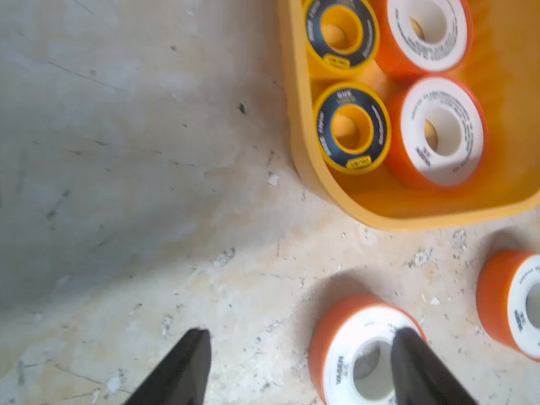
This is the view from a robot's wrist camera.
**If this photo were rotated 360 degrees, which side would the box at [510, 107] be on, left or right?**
Right

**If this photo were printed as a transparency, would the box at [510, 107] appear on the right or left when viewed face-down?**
Left

